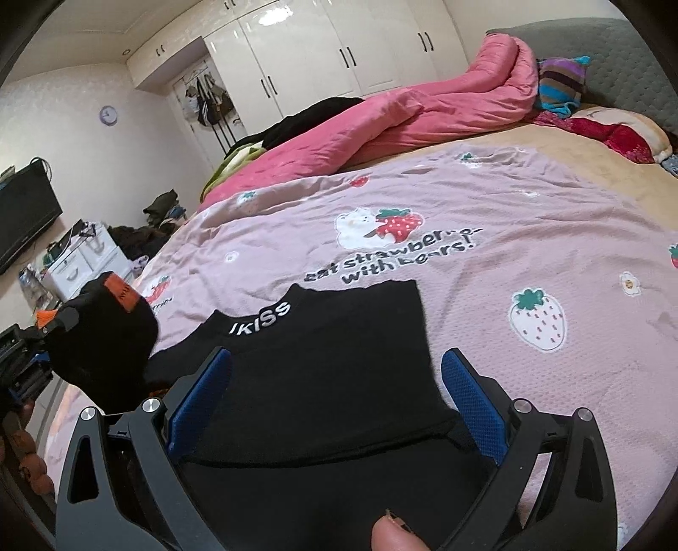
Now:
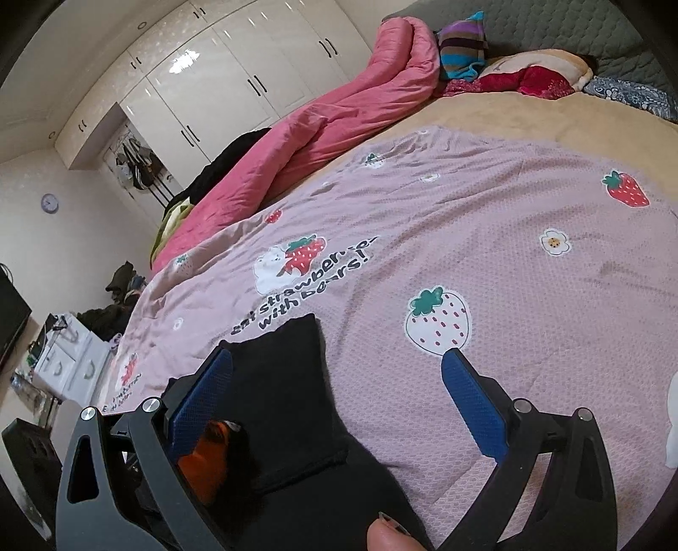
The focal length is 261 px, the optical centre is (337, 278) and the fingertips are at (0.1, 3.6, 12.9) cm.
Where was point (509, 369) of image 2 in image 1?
[592, 373]
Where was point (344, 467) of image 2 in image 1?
[441, 441]
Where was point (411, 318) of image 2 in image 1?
[515, 310]
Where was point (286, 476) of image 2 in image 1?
[365, 444]
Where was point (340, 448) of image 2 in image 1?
[444, 420]
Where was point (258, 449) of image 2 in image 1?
[330, 409]
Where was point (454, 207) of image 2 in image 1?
[555, 226]
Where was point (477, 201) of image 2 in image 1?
[575, 228]
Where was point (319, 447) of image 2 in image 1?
[414, 416]
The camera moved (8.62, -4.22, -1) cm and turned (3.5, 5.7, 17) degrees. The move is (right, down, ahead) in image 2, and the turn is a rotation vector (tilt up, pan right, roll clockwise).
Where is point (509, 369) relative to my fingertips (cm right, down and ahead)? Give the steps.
In image 1: (592, 373)
Lens distortion: too large to triangulate
Depth: about 15.0 cm
Right of the camera: about 12.5 cm
Down from the camera: about 6.6 cm
From the fingertips = (right, down, depth) - fingertips = (12.5, 6.6, 15.0) - (0.1, 3.6, 12.9) = (12.4, 3.0, 2.1) cm
Between the fingers? no
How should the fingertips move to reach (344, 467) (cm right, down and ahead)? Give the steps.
In image 1: (441, 441)
Lens distortion: too large to triangulate
Depth: about 15.7 cm
Right of the camera: about 0.5 cm
Down from the camera: about 14.1 cm
From the fingertips = (right, down, depth) - fingertips = (0.5, 14.1, 15.7) - (0.1, 3.6, 12.9) = (0.4, 10.5, 2.8) cm
Between the fingers? no
